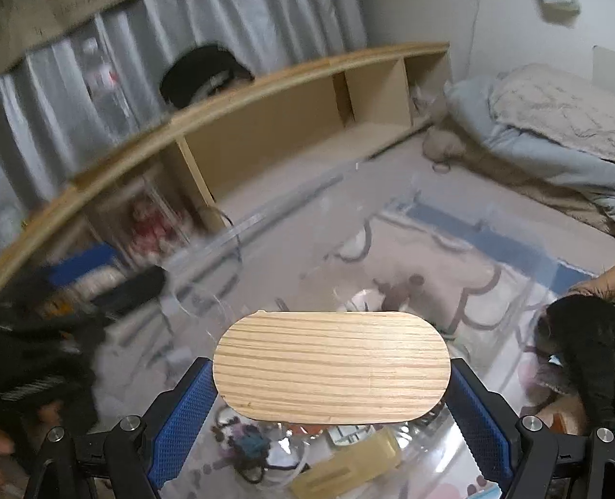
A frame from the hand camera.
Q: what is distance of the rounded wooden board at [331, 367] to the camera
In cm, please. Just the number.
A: 10
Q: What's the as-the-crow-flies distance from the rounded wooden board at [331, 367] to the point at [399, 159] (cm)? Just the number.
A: 75
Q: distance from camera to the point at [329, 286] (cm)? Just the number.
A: 45
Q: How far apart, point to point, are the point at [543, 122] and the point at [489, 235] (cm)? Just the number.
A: 31
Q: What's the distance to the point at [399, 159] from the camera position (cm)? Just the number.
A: 74
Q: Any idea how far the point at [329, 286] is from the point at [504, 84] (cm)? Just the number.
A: 63
